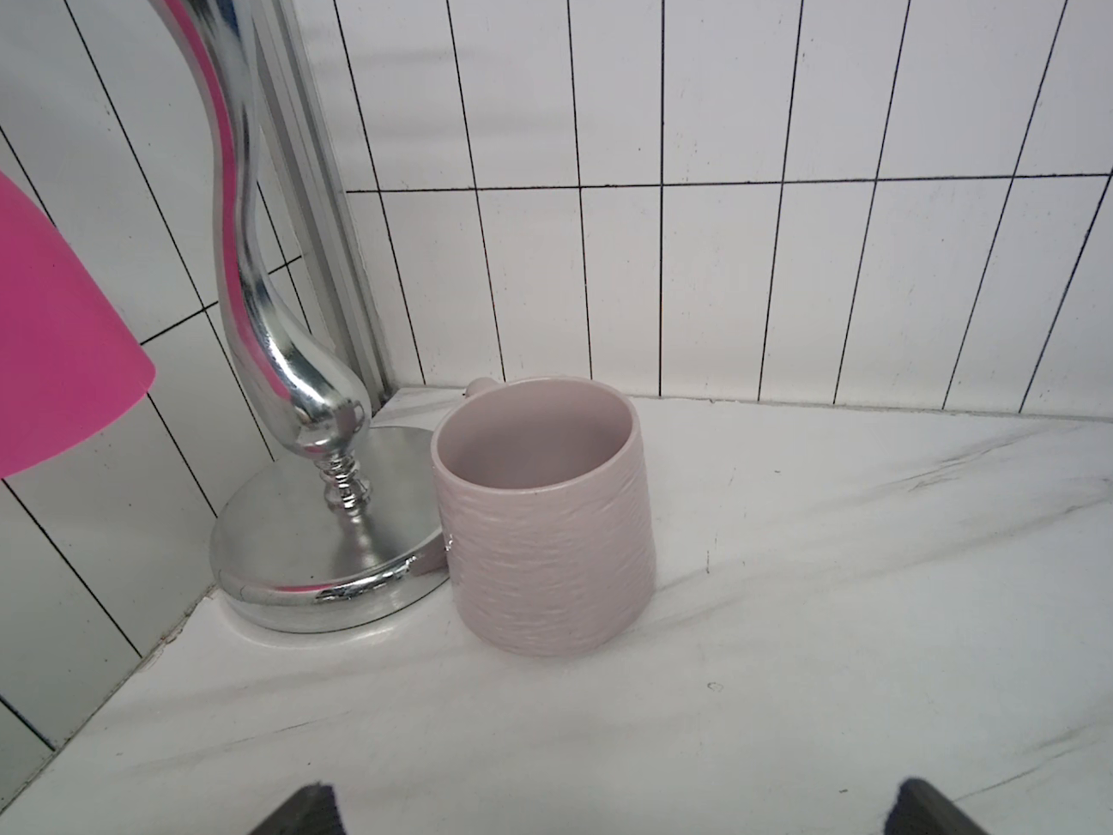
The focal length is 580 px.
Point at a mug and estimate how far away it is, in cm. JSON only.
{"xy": [580, 506], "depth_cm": 21.8}
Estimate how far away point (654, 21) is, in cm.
34.3
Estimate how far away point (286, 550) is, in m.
0.28
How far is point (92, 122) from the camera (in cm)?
29.0
